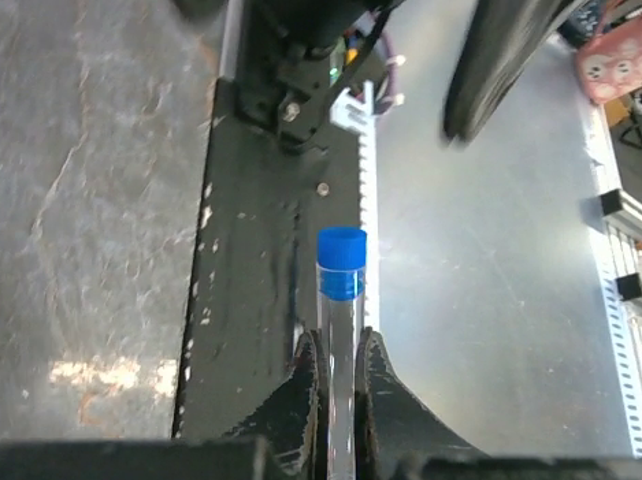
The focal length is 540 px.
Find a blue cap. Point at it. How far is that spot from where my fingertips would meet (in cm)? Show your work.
Where the fingertips would meet: at (345, 342), depth ≈ 14.9 cm
Blue cap: at (341, 246), depth ≈ 13.1 cm
Forward = object depth − fingertip depth = 13.1 − 14.9 = -1.8 cm
Right of the fingertips ≈ -0.1 cm
Down from the fingertips ≈ -2.6 cm
Straight-line distance = √(forward² + right² + down²) = √((-1.8)² + (-0.1)² + (-2.6)²) = 3.2 cm
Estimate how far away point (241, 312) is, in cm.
29.0
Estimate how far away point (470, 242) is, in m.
0.450
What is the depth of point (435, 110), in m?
0.481
